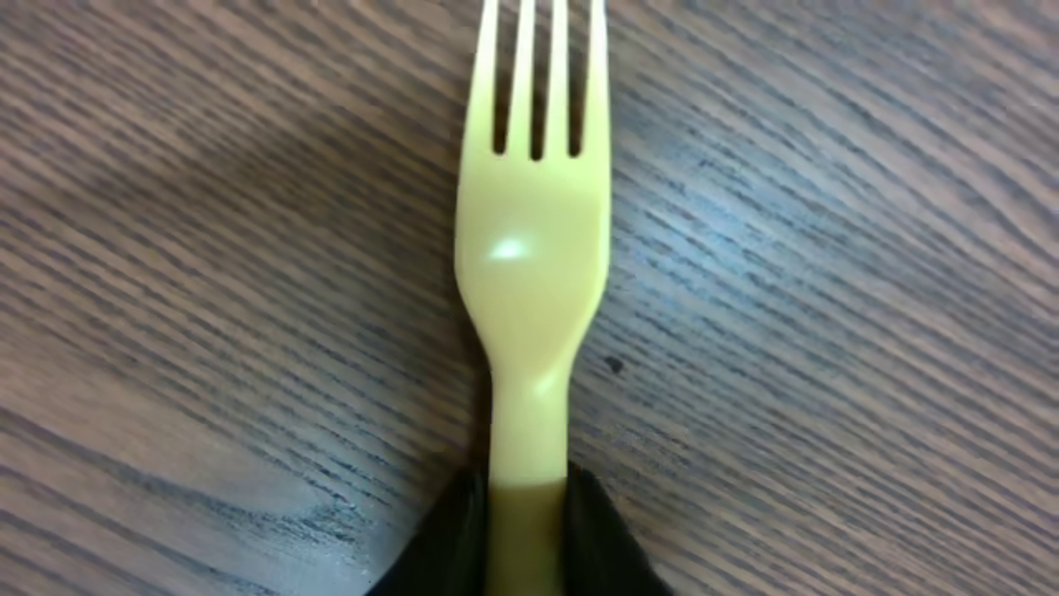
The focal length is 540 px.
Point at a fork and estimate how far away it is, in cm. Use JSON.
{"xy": [535, 201], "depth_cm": 8.7}
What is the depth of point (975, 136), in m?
0.093
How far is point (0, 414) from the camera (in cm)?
9.6
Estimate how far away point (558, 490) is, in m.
0.086
